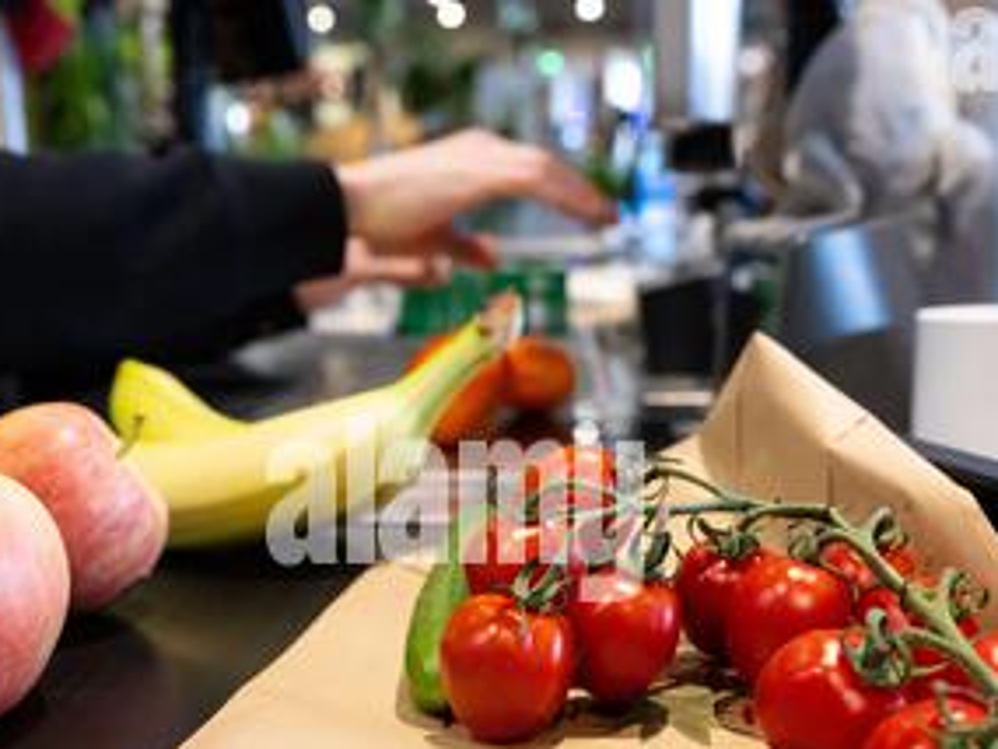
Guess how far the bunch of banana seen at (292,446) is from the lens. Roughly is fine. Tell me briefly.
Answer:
Roughly 28 inches.
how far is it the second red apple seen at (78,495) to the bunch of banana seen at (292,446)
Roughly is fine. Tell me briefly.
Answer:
Around 4 inches, point to point.
